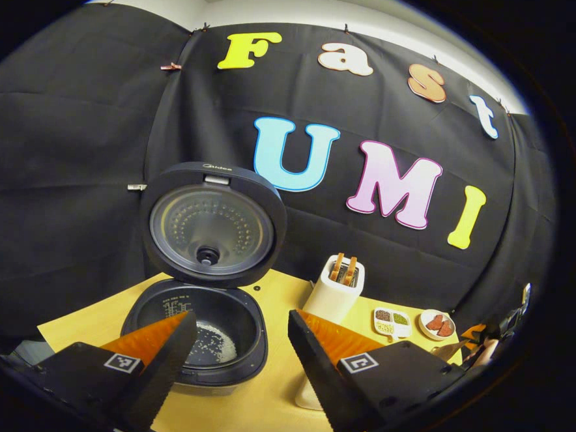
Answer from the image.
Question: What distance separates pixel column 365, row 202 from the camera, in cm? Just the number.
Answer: 75.2

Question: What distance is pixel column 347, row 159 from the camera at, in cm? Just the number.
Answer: 74.0

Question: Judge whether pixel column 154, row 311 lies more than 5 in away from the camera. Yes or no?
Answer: Yes.

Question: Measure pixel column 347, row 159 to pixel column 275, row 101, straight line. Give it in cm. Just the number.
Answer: 39.2

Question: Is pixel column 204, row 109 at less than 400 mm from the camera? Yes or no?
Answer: No.

